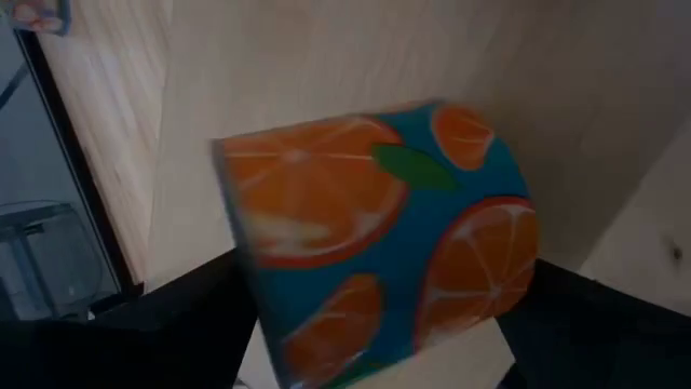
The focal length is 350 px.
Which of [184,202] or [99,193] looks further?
[99,193]

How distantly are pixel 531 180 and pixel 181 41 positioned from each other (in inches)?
6.87

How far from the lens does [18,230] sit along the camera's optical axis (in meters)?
2.65

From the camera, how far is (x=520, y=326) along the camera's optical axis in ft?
0.28

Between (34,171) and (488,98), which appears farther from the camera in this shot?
(34,171)

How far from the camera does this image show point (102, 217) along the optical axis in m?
0.53

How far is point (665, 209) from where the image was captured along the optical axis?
218 millimetres

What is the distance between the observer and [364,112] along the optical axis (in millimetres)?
141

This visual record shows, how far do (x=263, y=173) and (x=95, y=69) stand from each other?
1.742 ft

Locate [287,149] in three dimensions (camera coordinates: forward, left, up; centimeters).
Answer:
(7.9, 1.4, 1.1)

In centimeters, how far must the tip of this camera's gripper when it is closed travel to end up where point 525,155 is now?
6.1

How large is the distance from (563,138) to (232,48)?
144 millimetres

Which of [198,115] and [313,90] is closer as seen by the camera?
[313,90]

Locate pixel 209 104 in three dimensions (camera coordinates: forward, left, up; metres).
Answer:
(0.177, 0.070, 0.047)

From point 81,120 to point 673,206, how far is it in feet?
2.20

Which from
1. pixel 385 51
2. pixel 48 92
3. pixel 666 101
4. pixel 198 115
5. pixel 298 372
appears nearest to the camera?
pixel 298 372

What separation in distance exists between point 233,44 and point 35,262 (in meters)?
3.58

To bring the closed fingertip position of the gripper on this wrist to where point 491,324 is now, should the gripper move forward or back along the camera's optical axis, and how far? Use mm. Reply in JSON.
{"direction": "forward", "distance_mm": 26}

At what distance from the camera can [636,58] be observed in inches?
3.95

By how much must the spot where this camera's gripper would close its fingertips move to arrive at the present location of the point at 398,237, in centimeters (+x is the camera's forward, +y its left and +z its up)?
(-3.7, -0.1, 1.1)

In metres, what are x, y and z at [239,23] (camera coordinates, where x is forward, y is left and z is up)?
(0.160, 0.050, 0.081)

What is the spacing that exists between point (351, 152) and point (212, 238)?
5.64 inches

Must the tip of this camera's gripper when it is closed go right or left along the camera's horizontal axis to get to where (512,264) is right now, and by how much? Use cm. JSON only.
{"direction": "right", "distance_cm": 2.8}

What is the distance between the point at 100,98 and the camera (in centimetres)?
47.2

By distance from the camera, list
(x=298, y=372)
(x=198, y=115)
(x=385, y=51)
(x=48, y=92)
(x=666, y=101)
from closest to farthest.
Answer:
(x=298, y=372), (x=666, y=101), (x=385, y=51), (x=198, y=115), (x=48, y=92)

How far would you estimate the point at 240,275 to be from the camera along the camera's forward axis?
83 millimetres

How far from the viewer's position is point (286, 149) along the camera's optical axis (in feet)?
0.26
